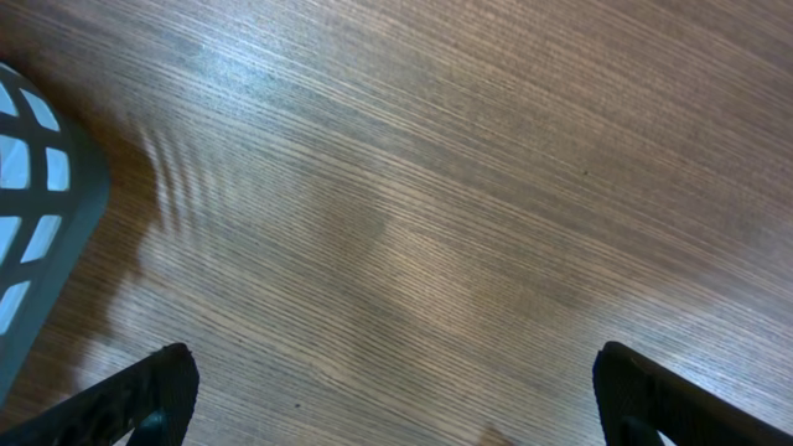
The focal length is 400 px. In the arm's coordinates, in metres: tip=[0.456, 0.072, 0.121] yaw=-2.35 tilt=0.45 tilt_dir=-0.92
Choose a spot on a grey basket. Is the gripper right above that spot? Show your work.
Grey basket: pixel (36, 212)
Going straight down, the gripper lands at: (380, 282)
Offset right in the picture ≈ -0.136 m
Offset up in the picture ≈ 0.037 m
Picture right, in the arm's axes = (cos(yaw), sin(yaw)) = (cos(-2.35), sin(-2.35)) = (-0.703, -0.711)
Picture up, in the arm's axes = (-sin(yaw), cos(yaw)) = (0.711, -0.703)
Move = offset right · picture right + offset up · picture up = -0.136 · (-0.703, -0.711) + 0.037 · (0.711, -0.703) = (0.122, 0.071) m
Target = tip + move = (0.456, 0.072) + (0.122, 0.071) = (0.578, 0.143) m
Length of the move = √(0.122² + 0.071²) = 0.141 m
Lined up (within 0.02 m)? 0.141 ≥ 0.02, so no
